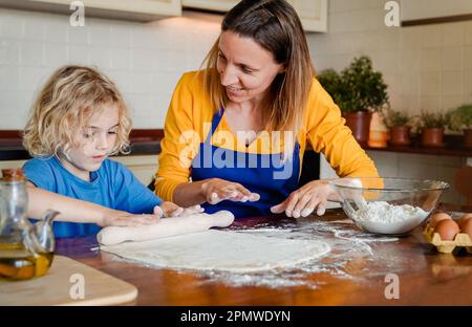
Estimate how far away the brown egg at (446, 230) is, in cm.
122.8
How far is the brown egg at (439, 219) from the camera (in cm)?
127.5
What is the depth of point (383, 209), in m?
1.40
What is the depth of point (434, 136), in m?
3.42
